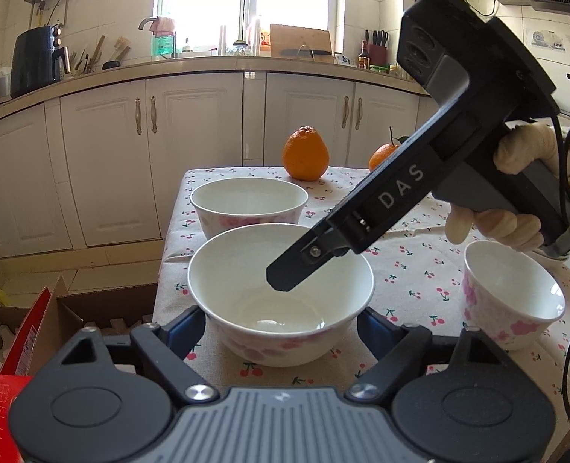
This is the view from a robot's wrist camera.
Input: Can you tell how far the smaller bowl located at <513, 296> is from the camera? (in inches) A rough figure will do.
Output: 8in
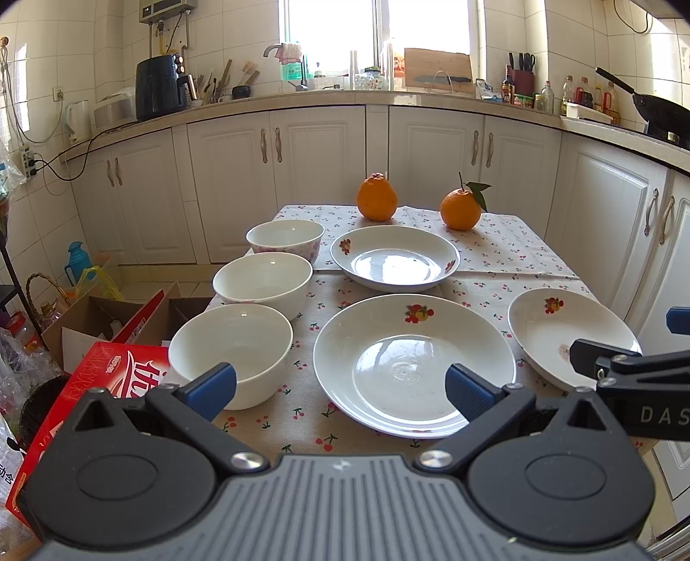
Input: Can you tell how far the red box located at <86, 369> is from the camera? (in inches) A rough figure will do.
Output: 18in
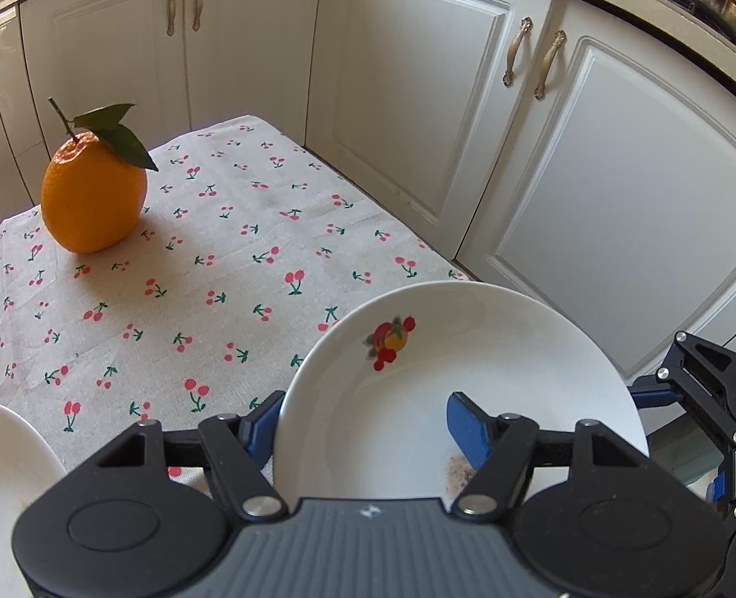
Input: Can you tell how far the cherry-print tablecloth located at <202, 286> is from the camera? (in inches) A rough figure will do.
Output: 8in
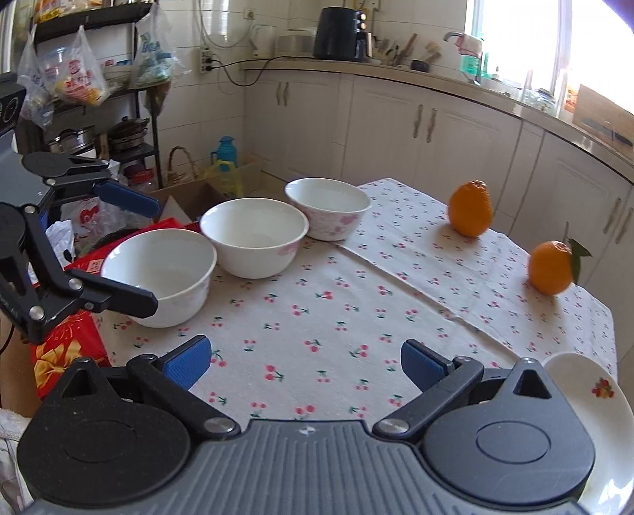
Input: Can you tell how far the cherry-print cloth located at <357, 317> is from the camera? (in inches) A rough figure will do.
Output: 11in
